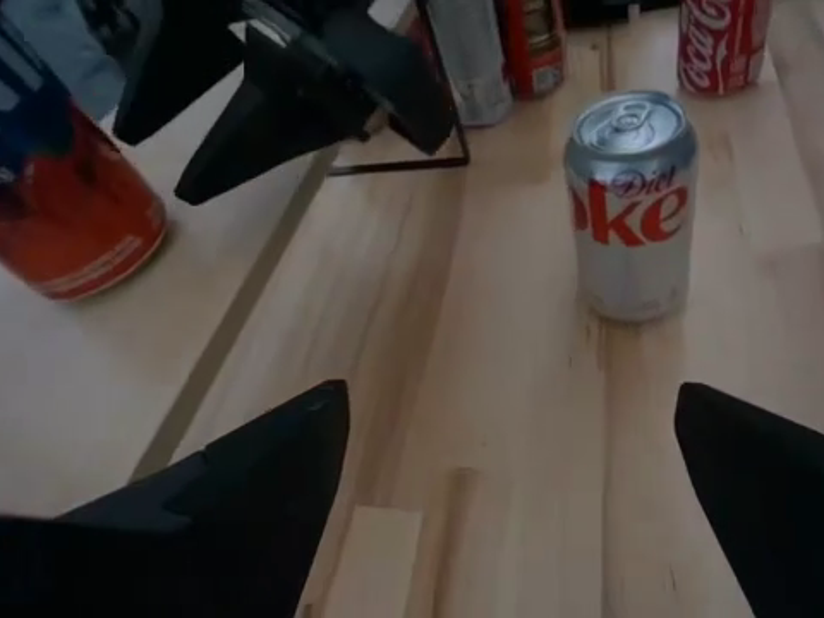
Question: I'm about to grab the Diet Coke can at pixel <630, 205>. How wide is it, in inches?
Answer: 2.4 inches

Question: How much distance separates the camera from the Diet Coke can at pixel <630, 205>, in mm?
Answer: 264 millimeters

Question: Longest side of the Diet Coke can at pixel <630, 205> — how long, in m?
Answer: 0.128 meters

